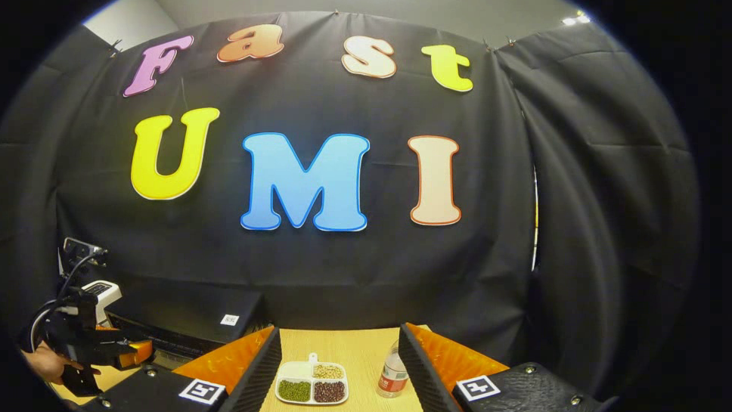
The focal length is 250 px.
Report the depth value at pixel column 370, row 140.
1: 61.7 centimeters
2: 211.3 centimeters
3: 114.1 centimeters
1

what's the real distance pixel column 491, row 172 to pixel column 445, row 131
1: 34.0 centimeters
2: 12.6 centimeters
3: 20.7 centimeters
3

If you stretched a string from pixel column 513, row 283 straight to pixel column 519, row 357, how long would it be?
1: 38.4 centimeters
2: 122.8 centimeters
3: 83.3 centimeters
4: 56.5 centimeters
1

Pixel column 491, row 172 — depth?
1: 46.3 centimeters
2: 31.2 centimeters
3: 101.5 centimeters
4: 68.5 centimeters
4

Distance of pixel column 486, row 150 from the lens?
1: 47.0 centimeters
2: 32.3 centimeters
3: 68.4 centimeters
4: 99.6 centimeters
3

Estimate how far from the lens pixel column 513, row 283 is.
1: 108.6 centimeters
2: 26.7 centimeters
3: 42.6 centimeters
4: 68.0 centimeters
4

